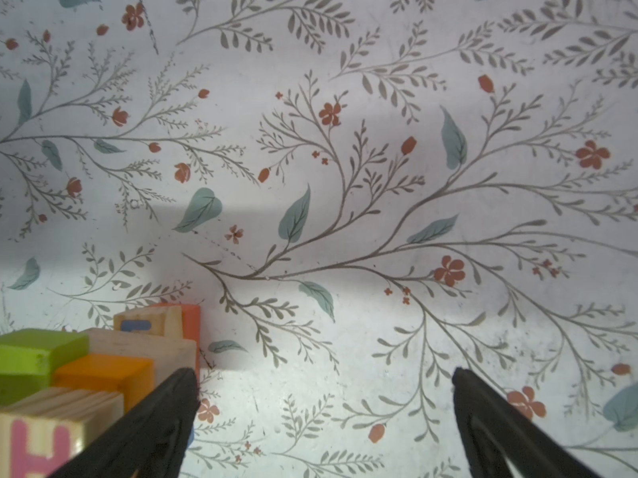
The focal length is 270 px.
**What's the camera's distance to the spot at (610, 236), in cm? No need to be exact. Write numbers in words.**
thirteen centimetres

**What depth would a depth sensor at the camera report for the spot at (303, 342), in cm? No need to be exact. Write numbers in words.**
sixteen centimetres

**How far off is the spot at (308, 75) from whoever took this picture, in cm? No need to be exact. Write numbers in words.**
sixteen centimetres

**Which sits closer to the camera, the spot at (617, 72) or the spot at (14, 319), in this frame?**
the spot at (617, 72)

**What's the distance to the spot at (347, 175) from the camera position, in cm? No need to be exact. Write numbers in words.**
fifteen centimetres

